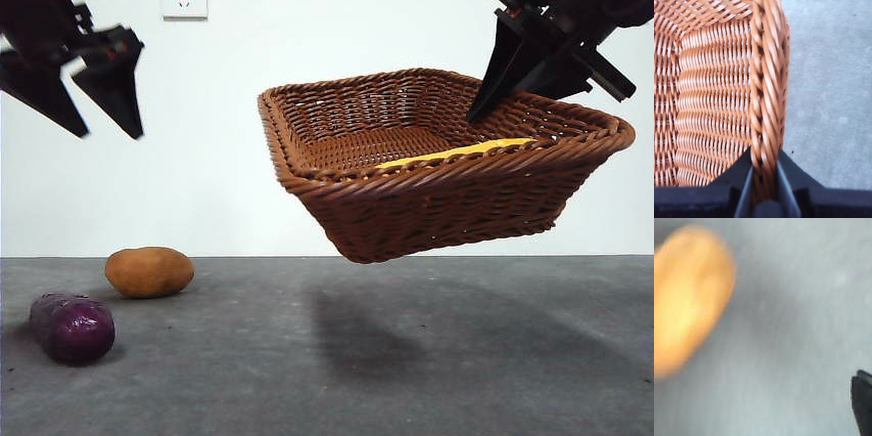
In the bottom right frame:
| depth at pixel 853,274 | 0.334 meters |
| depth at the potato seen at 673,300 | 0.271 meters |
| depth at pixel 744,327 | 0.323 meters |
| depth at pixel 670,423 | 0.306 meters |
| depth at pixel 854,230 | 0.342 meters |
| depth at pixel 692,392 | 0.311 meters |
